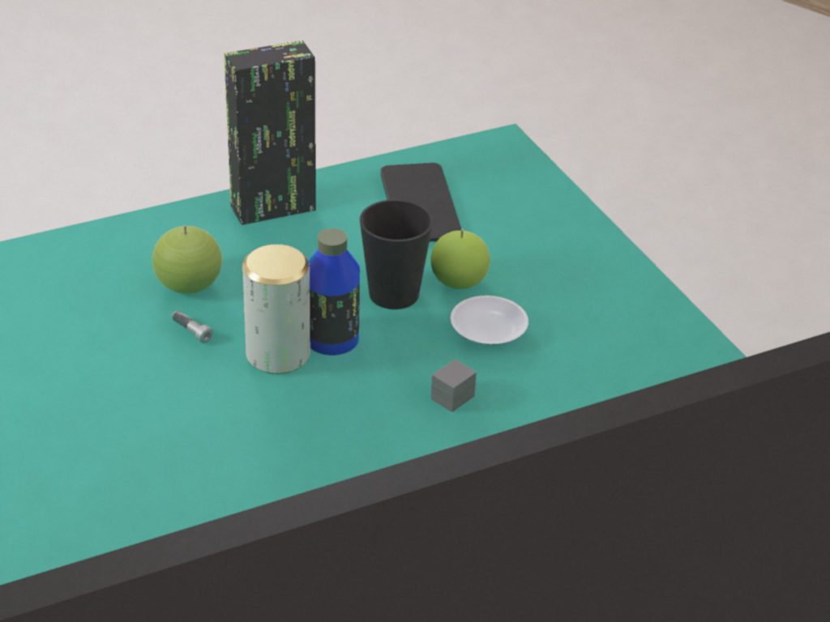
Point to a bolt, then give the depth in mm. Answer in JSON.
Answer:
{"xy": [194, 327], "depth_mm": 1711}

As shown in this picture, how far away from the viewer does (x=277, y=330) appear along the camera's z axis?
1637 millimetres

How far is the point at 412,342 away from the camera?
67.90 inches

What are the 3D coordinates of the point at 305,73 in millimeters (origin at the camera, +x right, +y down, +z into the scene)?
(-120, -262, 1796)

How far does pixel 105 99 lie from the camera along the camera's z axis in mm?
3721

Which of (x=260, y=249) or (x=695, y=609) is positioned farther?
(x=260, y=249)

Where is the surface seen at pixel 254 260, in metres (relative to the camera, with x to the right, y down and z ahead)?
(-0.160, -0.051, 1.626)

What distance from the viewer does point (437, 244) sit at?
5.844 feet

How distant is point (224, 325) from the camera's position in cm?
173.7

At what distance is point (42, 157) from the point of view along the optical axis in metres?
3.520

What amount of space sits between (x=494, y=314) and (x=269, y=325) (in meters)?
0.265

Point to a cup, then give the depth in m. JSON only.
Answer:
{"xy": [395, 250], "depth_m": 1.708}

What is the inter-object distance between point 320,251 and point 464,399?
208 millimetres

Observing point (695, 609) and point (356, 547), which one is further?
point (695, 609)

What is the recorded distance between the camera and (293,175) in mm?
1870

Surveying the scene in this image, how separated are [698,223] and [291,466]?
1993 mm

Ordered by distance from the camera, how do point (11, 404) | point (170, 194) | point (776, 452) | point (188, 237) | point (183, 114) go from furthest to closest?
point (183, 114) > point (170, 194) > point (188, 237) > point (11, 404) > point (776, 452)

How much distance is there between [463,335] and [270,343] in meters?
0.207

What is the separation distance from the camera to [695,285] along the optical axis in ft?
10.603
